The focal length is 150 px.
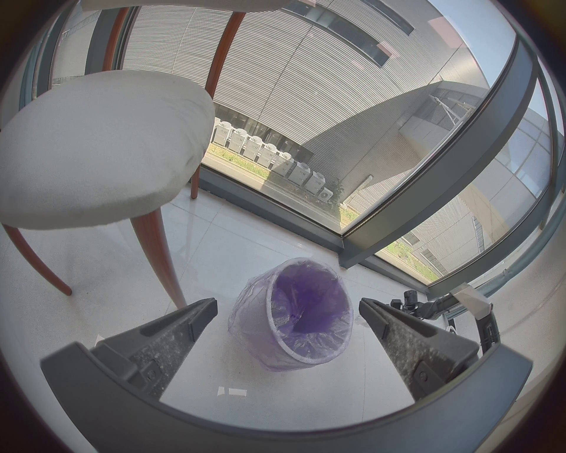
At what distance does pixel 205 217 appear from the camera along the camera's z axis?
54.4 cm

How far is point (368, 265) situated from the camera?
87.3cm

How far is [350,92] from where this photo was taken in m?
0.36

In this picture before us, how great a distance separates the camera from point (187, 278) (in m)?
0.40

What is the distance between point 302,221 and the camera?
2.416 ft

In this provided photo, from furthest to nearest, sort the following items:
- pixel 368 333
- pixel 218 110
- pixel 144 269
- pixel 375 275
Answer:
pixel 375 275
pixel 368 333
pixel 218 110
pixel 144 269

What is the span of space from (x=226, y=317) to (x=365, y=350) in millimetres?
620

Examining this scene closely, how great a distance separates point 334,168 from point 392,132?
26.0cm

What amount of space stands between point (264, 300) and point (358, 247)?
0.58m

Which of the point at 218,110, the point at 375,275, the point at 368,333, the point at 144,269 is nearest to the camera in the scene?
the point at 144,269

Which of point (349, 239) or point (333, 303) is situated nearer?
point (333, 303)

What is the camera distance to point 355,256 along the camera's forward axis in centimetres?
68.1

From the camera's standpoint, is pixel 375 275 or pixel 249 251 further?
pixel 375 275

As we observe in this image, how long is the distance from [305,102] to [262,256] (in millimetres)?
566

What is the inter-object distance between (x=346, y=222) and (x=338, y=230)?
0.06 metres

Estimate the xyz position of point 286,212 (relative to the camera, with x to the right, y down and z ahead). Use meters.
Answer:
(0.015, -0.067, 0.712)

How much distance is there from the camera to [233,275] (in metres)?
0.48

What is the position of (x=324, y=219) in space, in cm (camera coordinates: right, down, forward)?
(20.8, -4.0, 76.6)

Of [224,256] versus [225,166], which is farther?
[225,166]

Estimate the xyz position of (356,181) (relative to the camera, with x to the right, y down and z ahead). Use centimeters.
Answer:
(30.8, -19.2, 59.2)

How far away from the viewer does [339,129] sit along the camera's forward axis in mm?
461

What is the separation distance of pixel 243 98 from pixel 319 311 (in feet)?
2.30

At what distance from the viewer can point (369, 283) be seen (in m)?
0.81
